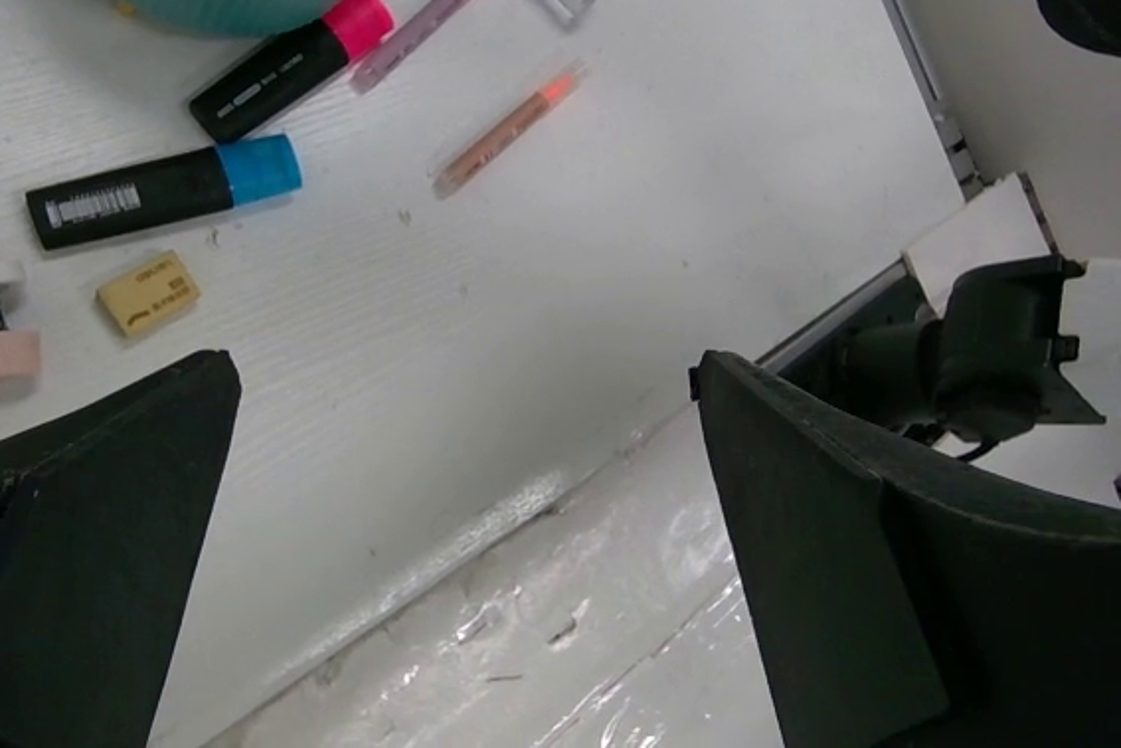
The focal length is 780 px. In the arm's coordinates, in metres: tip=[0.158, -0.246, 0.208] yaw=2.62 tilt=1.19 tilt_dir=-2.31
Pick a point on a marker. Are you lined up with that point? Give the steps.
Marker: pixel (149, 194)
Going straight down, the gripper lands at: (251, 426)
Gap right in the picture ≈ -0.049 m
Gap up in the picture ≈ 0.088 m
Picture right, in the arm's axes = (cos(yaw), sin(yaw)) = (cos(2.62), sin(2.62)) = (-0.867, 0.498)
Picture up, in the arm's axes = (-sin(yaw), cos(yaw)) = (-0.498, -0.867)
Move = gap right × picture right + gap up × picture up = -0.049 × (-0.867, 0.498) + 0.088 × (-0.498, -0.867) = (-0.001, -0.101) m
Target = tip + move = (0.158, -0.246) + (-0.001, -0.101) = (0.157, -0.347) m
Distance to move = √((-0.001)² + (-0.101)²) = 0.101 m
Lined up (within 0.02 m)? 0.101 ≥ 0.02, so no
